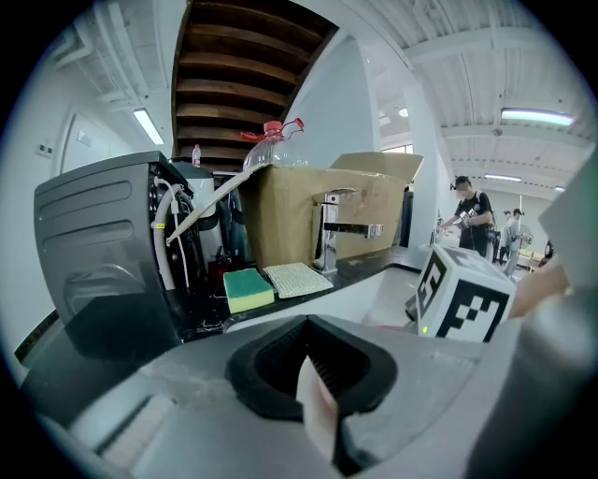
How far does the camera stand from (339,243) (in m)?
0.389

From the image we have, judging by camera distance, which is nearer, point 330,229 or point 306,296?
point 306,296

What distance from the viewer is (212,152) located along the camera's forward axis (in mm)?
1499

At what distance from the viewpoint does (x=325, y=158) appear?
105.8 centimetres

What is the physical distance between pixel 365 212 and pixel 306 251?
219 mm

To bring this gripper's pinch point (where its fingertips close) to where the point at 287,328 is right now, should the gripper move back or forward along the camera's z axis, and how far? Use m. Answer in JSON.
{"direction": "back", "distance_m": 0.029}

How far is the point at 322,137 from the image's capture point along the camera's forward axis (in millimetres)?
1047

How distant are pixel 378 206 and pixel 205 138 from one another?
2015 millimetres

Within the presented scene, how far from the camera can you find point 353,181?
1.108ft

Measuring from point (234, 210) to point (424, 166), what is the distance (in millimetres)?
1849

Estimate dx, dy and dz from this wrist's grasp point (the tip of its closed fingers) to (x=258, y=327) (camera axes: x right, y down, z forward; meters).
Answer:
(-0.036, 0.002, -0.030)

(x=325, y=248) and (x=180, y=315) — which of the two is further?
(x=325, y=248)

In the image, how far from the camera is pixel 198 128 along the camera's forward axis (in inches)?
46.39

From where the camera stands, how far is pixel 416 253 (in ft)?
1.549

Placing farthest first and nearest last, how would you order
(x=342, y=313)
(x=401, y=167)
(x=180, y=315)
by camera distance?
(x=401, y=167), (x=342, y=313), (x=180, y=315)

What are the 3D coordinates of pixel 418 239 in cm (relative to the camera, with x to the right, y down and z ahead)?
(116.3, -2.7, 118.6)

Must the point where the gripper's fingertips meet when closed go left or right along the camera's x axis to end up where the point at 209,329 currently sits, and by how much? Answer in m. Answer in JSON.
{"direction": "left", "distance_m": 0.115}

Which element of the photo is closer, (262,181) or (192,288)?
(192,288)

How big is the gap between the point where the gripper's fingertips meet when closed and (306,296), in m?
0.114

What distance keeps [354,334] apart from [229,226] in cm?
144.6

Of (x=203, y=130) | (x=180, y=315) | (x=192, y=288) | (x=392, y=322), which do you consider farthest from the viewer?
(x=203, y=130)

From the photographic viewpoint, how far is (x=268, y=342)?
0.208 feet

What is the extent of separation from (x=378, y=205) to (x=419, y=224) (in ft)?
3.836

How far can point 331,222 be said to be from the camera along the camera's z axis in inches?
11.10

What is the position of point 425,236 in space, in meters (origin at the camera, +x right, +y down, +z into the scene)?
(1.197, -0.054, 1.115)

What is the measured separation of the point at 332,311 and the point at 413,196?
59.09 inches

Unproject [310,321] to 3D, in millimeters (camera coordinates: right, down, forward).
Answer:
(6, 58, 94)
